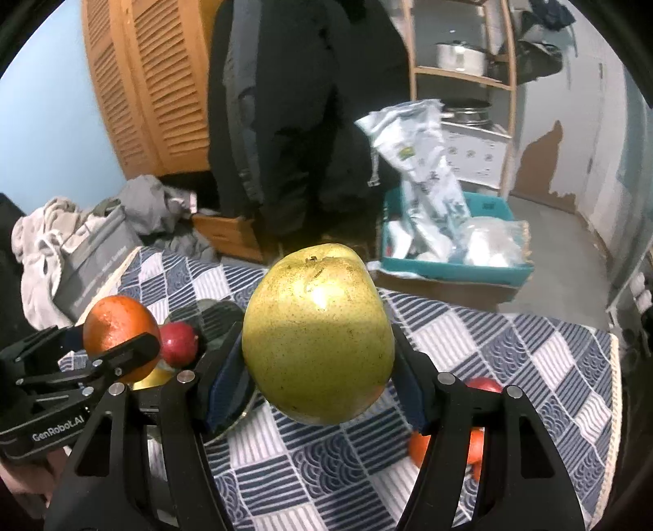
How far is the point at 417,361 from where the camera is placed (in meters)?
0.082

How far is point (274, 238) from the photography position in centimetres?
97.1

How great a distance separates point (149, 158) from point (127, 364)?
3.319 feet

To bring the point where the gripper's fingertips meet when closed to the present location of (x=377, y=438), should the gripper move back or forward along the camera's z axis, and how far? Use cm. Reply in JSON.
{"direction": "forward", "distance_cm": 11.6}

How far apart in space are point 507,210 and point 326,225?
54.5 centimetres

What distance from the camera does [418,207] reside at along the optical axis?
496 millimetres

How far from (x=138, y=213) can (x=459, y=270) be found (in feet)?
3.151

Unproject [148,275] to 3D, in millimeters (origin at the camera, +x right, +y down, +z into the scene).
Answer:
(-389, 25, 495)

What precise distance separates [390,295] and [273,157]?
36.3 centimetres

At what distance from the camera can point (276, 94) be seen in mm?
422

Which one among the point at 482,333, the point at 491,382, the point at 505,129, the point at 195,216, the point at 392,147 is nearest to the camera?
the point at 491,382

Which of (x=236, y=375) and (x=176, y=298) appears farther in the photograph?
(x=176, y=298)

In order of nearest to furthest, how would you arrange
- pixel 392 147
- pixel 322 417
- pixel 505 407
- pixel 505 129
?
pixel 505 407 → pixel 322 417 → pixel 392 147 → pixel 505 129

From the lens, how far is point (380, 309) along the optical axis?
0.290 ft

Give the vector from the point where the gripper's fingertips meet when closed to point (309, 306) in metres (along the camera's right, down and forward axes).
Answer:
(-0.003, -0.023, -0.047)

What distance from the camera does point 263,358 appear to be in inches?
3.33

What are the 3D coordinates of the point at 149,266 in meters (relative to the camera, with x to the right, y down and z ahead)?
(-0.403, 0.004, 0.514)

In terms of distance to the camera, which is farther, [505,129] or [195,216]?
[195,216]

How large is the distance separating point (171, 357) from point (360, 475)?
11.96 inches

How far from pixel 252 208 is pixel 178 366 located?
478 mm

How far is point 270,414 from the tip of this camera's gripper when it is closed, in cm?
20.7

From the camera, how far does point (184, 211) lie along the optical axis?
0.916 metres

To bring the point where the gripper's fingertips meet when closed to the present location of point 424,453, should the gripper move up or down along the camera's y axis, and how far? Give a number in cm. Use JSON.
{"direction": "down", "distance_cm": 16.0}

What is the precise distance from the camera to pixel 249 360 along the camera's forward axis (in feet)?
0.295

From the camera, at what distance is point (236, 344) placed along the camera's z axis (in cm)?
9.4

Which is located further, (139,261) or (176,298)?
(139,261)

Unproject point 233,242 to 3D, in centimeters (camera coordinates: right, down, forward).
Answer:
(-32.4, -8.5, 95.5)
